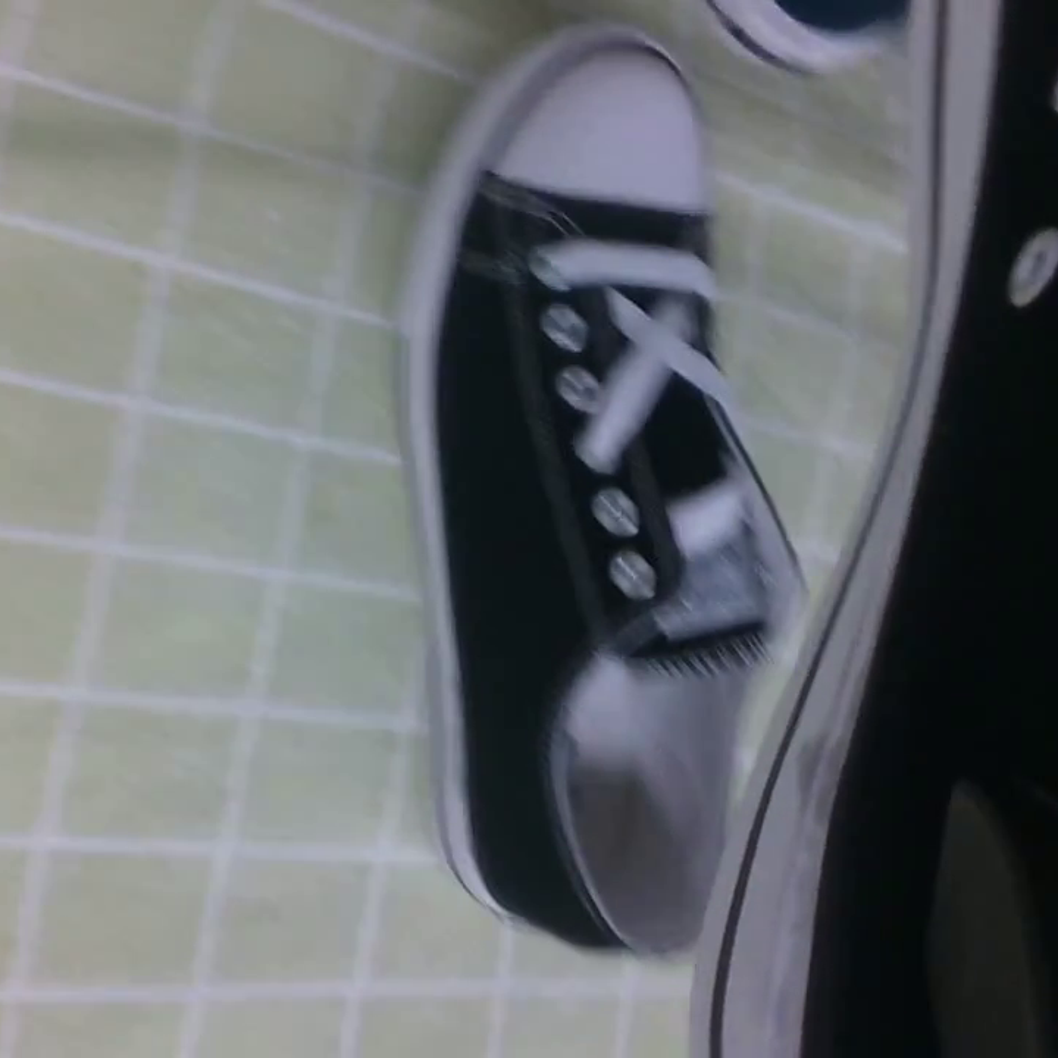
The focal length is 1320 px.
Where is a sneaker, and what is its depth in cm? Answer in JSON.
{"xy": [609, 563], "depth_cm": 34.3}
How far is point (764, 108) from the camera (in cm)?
45.4
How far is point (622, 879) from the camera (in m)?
0.370
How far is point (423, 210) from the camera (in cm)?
39.7
